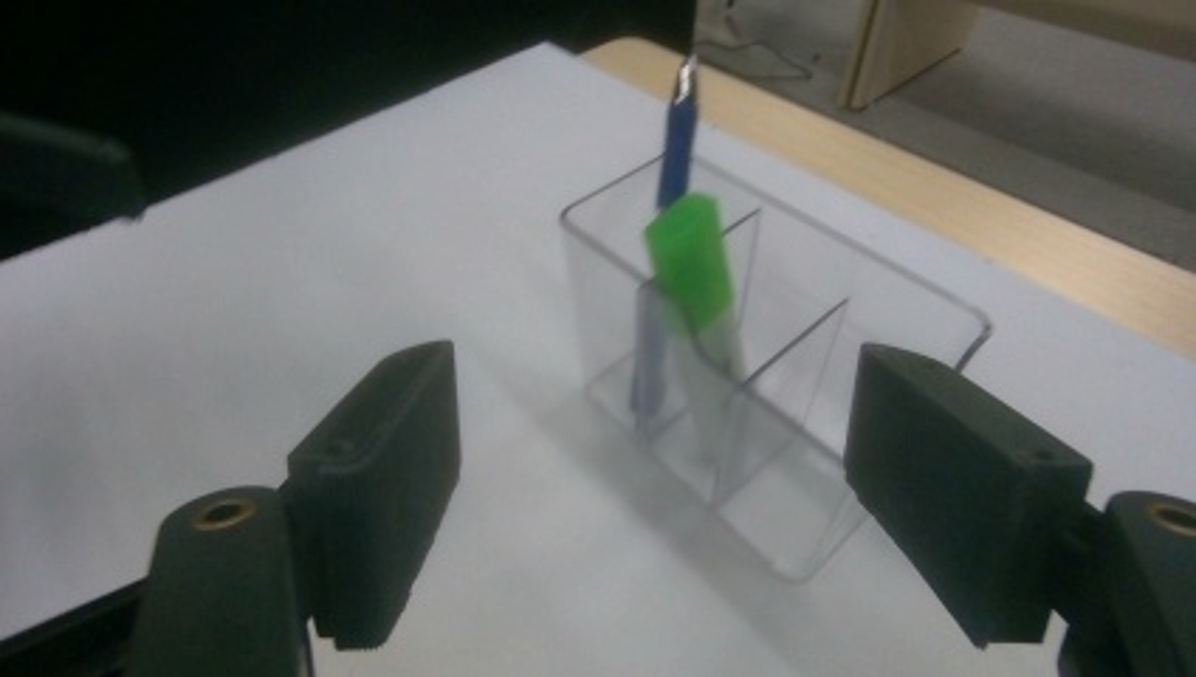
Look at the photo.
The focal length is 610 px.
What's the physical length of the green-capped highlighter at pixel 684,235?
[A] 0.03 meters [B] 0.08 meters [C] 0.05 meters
[B] 0.08 meters

